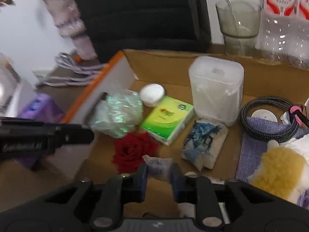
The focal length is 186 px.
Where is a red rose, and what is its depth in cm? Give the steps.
Pixel: (133, 149)
Edges: (112, 162), (153, 139)
Size in the image = √((153 − 112)² + (162 − 139)²) = 47 px
Actual size ≈ 6.0 cm
Depth = focal length × actual size / size in the image = 186 × 6.0 / 47 = 23.7 cm
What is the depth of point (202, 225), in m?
0.054
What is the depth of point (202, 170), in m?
0.215
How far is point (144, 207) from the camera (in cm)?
20.6
